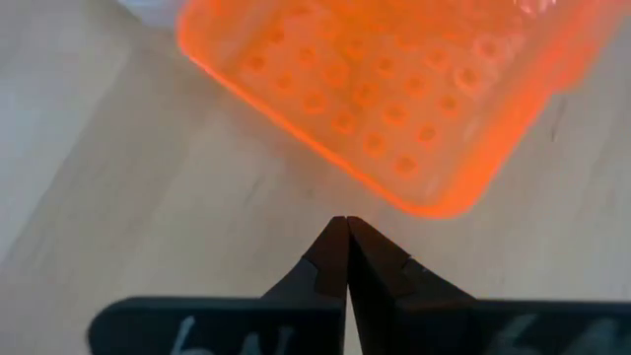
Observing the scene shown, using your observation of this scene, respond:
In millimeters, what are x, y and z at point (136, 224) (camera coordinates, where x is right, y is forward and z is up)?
(-80, 146, -21)

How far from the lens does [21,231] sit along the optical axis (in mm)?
142

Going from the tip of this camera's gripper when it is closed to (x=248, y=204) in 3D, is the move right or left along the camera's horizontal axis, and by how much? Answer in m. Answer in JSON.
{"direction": "left", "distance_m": 0.041}

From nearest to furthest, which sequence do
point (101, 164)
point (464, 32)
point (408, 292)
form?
point (408, 292), point (101, 164), point (464, 32)

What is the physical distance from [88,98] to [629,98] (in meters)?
0.286

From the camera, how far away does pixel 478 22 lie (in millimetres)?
170

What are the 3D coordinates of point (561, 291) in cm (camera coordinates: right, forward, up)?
(12.9, 16.5, -5.8)

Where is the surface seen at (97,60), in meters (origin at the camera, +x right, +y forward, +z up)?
(-0.103, 0.153, 0.057)

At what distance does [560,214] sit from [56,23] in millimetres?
272

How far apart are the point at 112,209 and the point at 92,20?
93mm

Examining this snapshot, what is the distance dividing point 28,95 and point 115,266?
9.0cm

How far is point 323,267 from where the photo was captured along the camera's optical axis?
0.230ft

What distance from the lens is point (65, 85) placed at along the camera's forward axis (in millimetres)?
150

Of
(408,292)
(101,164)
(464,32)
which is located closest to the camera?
(408,292)

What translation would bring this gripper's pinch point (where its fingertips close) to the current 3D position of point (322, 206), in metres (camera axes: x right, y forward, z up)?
(-0.005, 0.048, 0.005)

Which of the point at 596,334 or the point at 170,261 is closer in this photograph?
the point at 596,334

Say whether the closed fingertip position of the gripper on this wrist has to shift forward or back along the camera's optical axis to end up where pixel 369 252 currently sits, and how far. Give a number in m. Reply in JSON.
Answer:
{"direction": "back", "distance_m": 0.031}

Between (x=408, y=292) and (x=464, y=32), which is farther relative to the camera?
(x=464, y=32)

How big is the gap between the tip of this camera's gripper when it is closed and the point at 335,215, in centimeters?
4.8

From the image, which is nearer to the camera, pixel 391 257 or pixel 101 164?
pixel 391 257

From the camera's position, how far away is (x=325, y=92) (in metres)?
0.159

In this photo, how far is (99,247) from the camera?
14.4cm

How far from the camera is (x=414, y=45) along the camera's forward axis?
165mm

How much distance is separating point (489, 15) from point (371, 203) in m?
0.121

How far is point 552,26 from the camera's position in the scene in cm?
17.8

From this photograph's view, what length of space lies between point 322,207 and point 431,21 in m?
0.113

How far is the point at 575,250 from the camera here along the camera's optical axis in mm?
168
